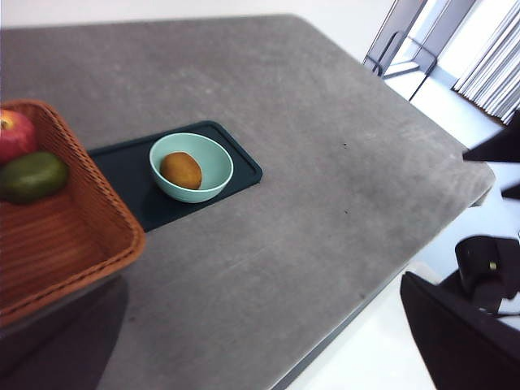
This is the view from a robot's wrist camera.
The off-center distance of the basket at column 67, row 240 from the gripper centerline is 0.24 m left.
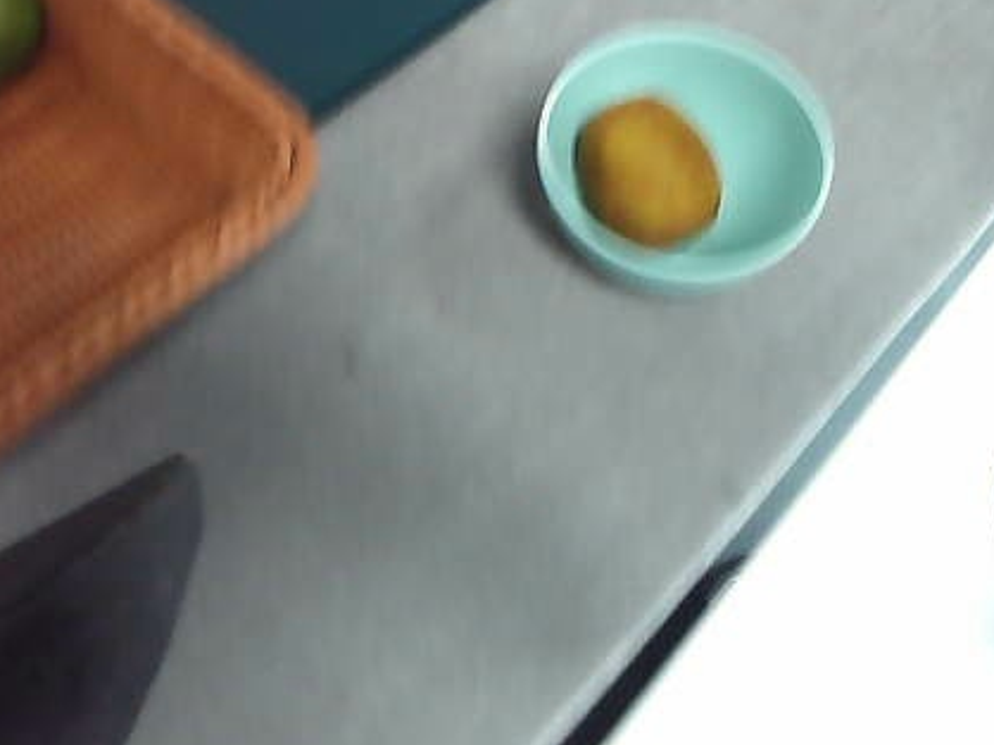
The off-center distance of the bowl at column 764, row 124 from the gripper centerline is 0.07 m right.
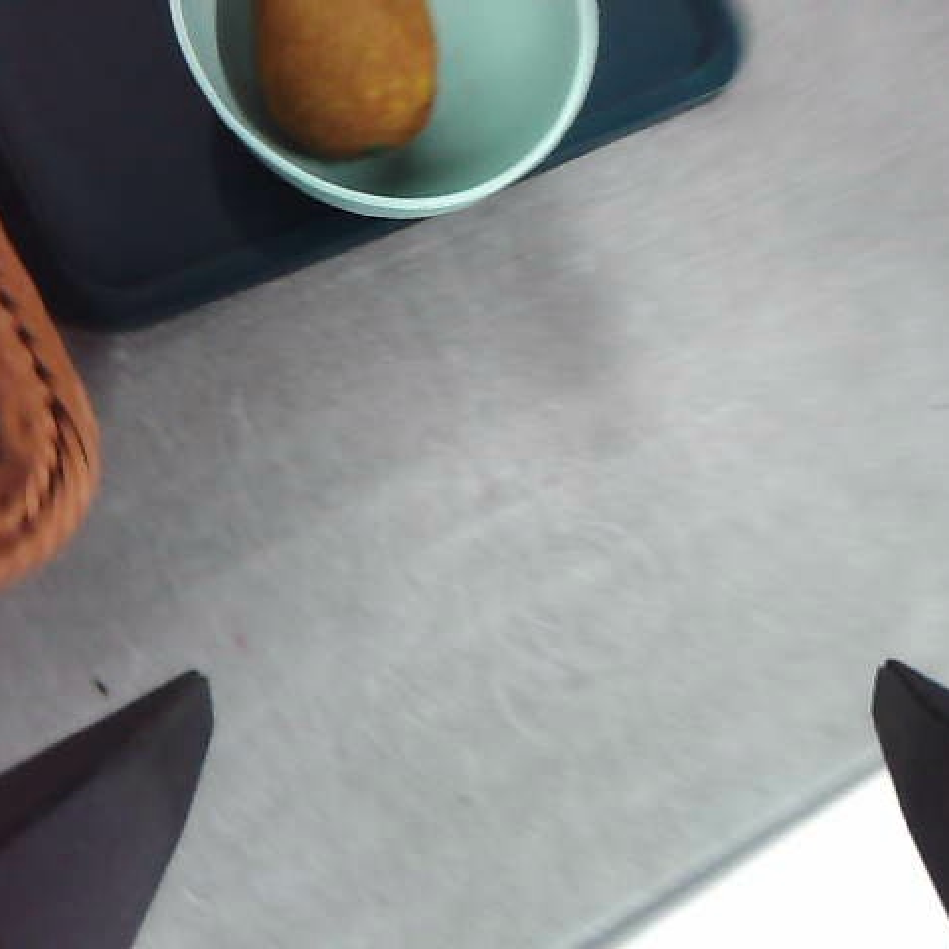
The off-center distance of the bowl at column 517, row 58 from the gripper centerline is 0.01 m left.
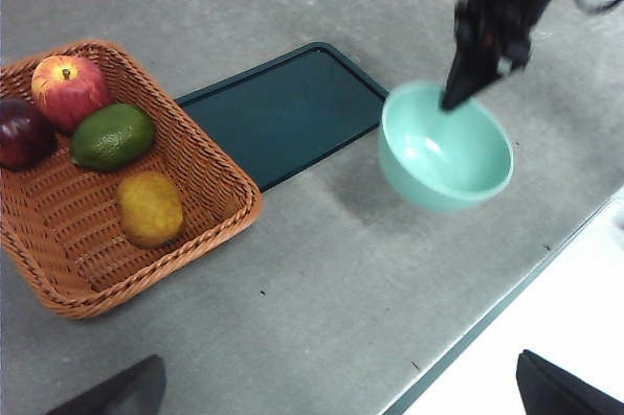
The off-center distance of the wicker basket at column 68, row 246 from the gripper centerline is 0.25 m left.
